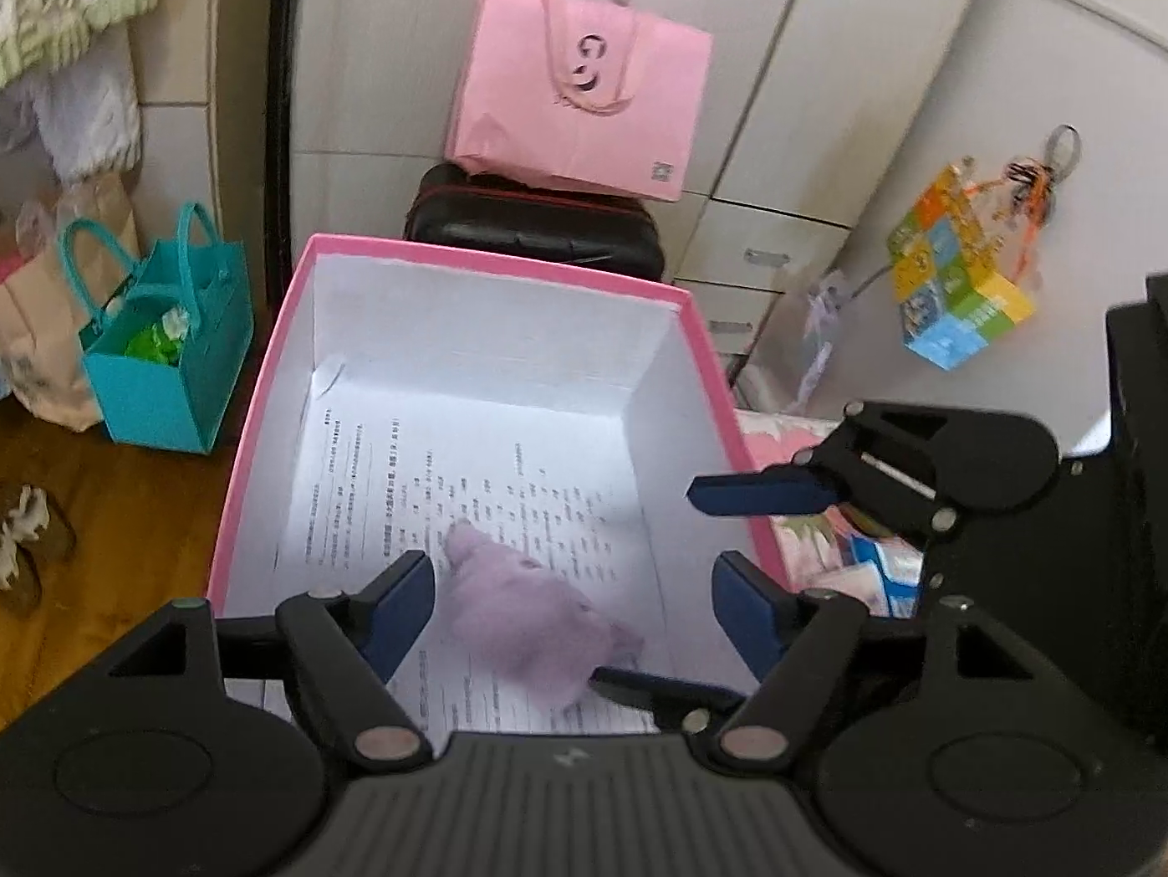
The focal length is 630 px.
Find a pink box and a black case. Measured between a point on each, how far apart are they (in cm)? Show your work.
Pink box: pixel (476, 257), depth ≈ 29.9 cm
Black case: pixel (535, 223), depth ≈ 78.8 cm
Offset in the image plane ≈ 17.4 cm
Depth offset = 78.8 - 29.9 = 48.9 cm
Straight-line distance = sqrt(offset in the image plane^2 + depth offset^2) = sqrt(17.4^2 + 48.9^2) = 51.9 cm
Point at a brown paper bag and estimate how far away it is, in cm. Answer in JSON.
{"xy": [33, 320], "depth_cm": 63.4}
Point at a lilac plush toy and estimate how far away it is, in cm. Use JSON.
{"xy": [527, 629], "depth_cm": 24.4}
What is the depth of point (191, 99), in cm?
79.1
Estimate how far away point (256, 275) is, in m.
1.109
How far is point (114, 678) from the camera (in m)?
0.060
